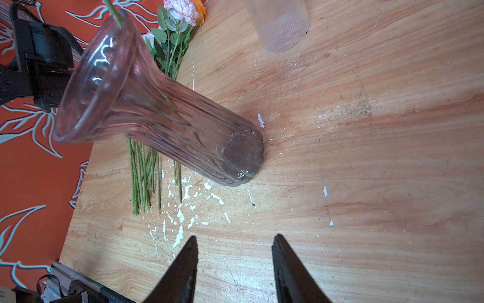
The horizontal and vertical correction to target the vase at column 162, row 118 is 0.059 meters to the left and 0.044 meters up.
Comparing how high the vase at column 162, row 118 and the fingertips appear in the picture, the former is higher.
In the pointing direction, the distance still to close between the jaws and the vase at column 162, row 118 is 0.074 meters.
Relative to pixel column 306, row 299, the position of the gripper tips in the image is higher.
